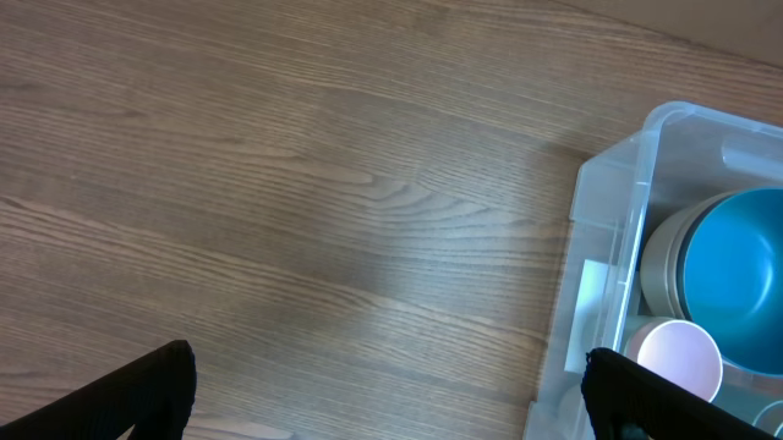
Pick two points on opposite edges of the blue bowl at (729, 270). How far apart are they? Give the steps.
Actual span ~ 16.0 cm
Edges: (730, 197), (730, 361)
Span in the image = 361 - 197 = 164 px
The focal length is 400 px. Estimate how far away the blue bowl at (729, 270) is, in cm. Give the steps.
Depth = focal length * actual span / span in the image = 400 * 16.0 / 164 = 39.0 cm
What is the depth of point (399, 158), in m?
0.438
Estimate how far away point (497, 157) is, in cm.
44.5
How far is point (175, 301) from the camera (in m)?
0.414
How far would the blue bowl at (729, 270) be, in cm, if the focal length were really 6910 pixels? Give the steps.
Depth = focal length * actual span / span in the image = 6910 * 16.0 / 164 = 674.1 cm
